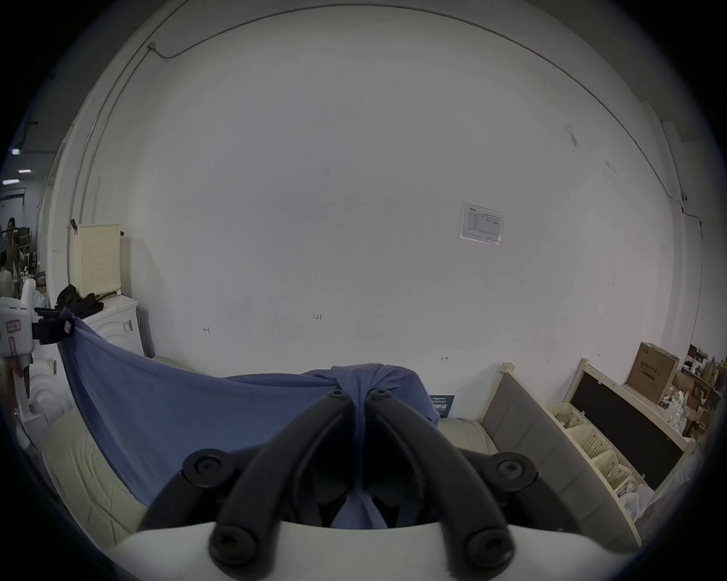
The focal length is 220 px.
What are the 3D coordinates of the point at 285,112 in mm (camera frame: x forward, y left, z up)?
(765, 380, 867)

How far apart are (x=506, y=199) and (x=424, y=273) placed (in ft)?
1.81

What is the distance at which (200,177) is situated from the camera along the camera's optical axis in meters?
0.83

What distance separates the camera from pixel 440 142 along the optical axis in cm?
77.6

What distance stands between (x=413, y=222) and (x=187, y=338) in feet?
4.54

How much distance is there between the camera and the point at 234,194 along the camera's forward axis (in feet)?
2.77

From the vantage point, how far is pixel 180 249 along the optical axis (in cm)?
89.7

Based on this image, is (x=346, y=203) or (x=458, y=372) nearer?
(x=346, y=203)

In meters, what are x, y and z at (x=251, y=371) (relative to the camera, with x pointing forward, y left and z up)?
(0.977, 0.584, -0.422)

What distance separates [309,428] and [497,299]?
104.7cm

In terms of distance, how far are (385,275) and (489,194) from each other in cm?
61.5

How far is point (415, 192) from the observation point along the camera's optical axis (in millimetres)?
826

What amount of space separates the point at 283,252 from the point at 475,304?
2.909 ft

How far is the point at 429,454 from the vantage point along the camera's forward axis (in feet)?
0.17

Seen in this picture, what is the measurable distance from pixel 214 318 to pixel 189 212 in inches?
23.44

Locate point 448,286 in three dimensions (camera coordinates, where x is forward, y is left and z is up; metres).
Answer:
(0.886, -0.369, 0.021)

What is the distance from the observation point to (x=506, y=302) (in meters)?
0.89

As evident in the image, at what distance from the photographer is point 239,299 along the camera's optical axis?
92.4 centimetres

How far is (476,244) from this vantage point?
0.85 meters

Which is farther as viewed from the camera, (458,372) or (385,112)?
(458,372)

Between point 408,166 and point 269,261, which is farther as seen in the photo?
point 269,261
